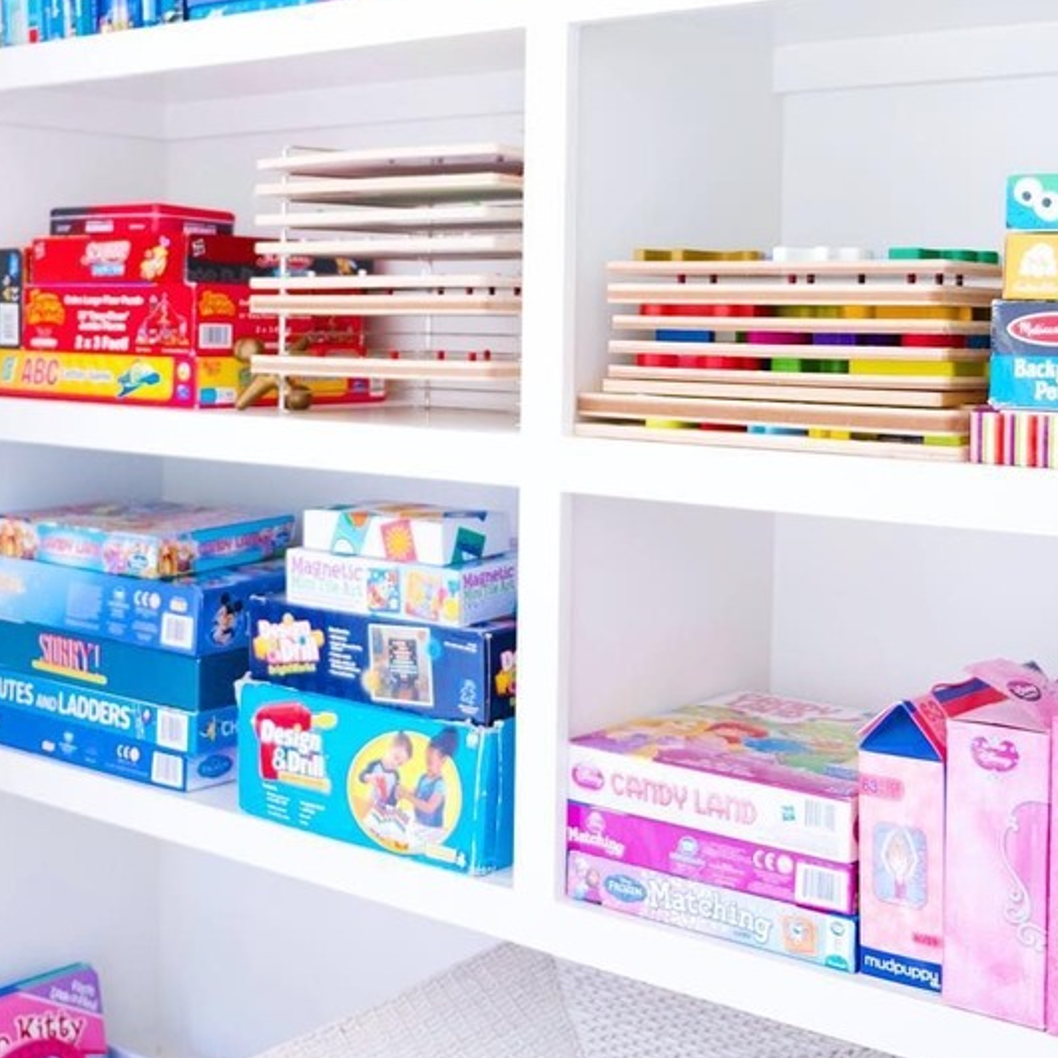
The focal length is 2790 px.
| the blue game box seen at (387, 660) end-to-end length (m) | 0.255 |
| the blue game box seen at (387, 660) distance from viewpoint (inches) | 104.5 |
